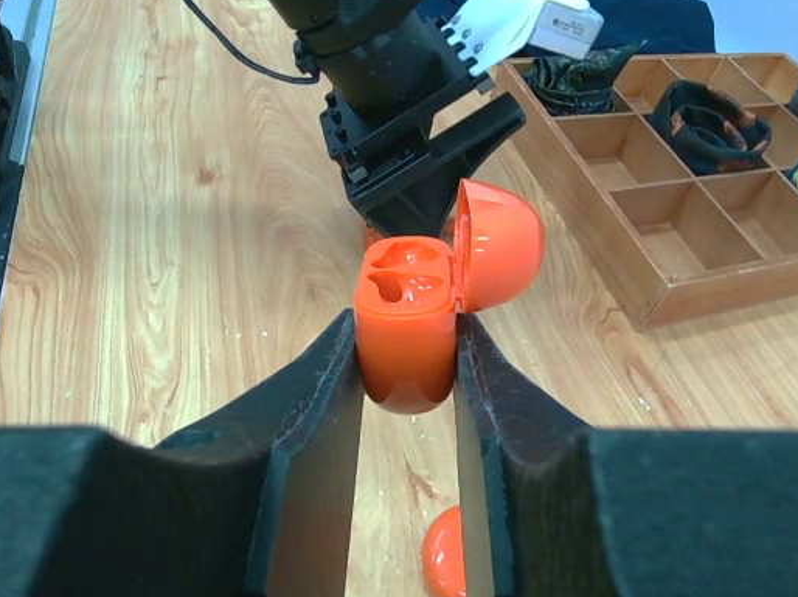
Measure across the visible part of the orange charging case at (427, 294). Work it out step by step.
Actual span: about 4.8 cm
Edge pixels: (363, 382), (504, 191)
Apparent span = sqrt((504 - 363)^2 + (382 - 191)^2) = 237 px
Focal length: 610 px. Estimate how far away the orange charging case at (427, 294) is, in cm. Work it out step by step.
Depth = focal length * actual span / apparent span = 610 * 4.8 / 237 = 12.4 cm
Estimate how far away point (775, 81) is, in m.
0.643
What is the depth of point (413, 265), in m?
0.134
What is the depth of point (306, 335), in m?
0.356
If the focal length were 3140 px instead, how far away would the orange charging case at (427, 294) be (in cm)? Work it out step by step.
Depth = focal length * actual span / apparent span = 3140 * 4.8 / 237 = 63.6 cm
